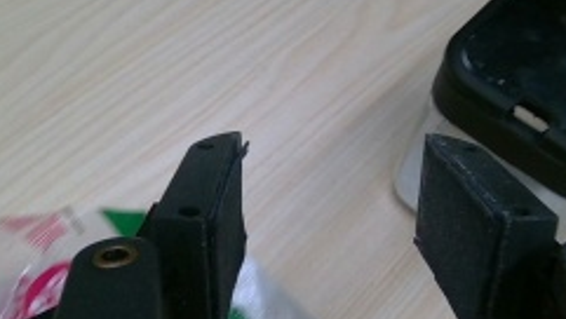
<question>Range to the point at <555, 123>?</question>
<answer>about 15.9 centimetres</answer>
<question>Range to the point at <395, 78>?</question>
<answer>about 28.0 centimetres</answer>
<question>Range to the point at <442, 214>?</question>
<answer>about 9.7 centimetres</answer>
